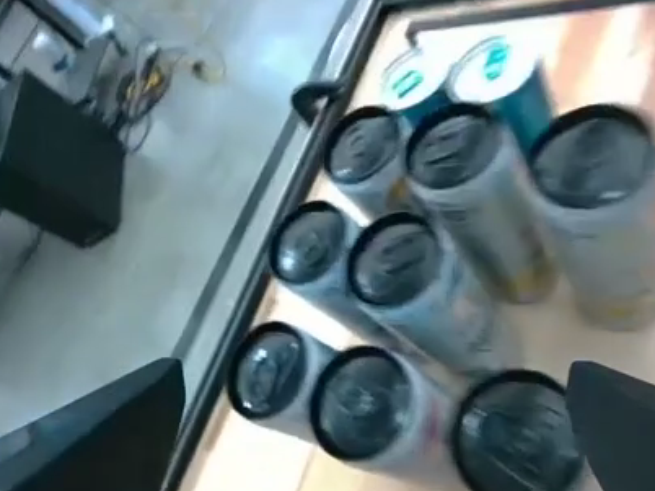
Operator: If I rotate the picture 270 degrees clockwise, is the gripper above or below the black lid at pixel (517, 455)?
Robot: below
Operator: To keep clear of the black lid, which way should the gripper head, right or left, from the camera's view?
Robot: left
